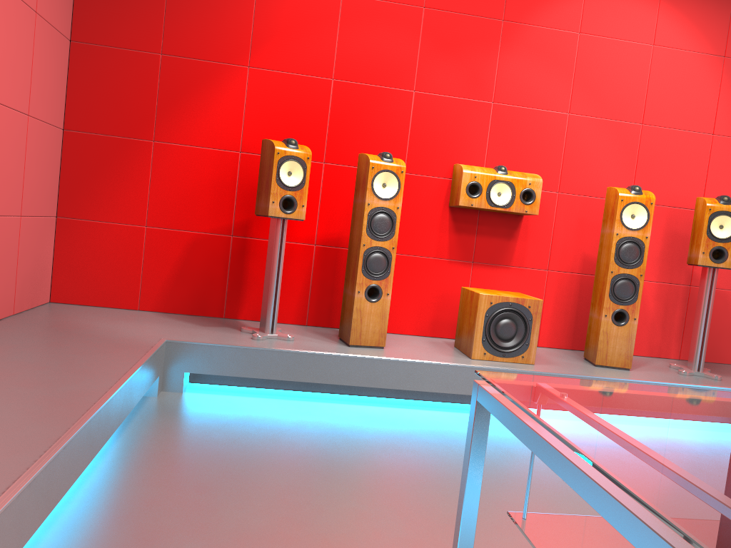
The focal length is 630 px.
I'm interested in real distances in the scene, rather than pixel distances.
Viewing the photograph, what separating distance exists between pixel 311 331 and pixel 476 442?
112 inches

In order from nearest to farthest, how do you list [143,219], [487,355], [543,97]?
[487,355] < [143,219] < [543,97]

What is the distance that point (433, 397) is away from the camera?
342 centimetres

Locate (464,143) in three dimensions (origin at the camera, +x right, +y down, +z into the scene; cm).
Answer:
(61, -81, 393)

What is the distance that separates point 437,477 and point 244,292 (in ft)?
6.25

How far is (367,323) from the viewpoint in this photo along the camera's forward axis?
338 cm

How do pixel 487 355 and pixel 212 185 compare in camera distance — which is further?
pixel 212 185

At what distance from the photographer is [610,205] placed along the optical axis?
3668mm

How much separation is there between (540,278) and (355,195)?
1.39m

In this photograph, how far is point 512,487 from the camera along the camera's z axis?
2326 millimetres

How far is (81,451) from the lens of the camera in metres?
1.78

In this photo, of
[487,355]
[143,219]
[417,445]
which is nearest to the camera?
[417,445]

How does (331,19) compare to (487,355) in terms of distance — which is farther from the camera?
(331,19)

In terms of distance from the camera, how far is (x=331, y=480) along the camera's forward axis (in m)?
2.20

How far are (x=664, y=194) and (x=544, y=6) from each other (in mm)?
1431

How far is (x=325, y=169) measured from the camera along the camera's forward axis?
3.83 metres

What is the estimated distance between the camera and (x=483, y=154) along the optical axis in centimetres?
395

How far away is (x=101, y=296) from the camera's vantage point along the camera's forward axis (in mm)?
3721

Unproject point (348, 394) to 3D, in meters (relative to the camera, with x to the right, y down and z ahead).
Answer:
(-0.09, 0.64, 3.35)

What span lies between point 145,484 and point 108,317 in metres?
1.63

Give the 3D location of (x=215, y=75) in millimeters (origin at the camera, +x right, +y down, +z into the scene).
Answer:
(-874, -1162, 3701)

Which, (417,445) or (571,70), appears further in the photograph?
(571,70)

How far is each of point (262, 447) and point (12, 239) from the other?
5.55 ft
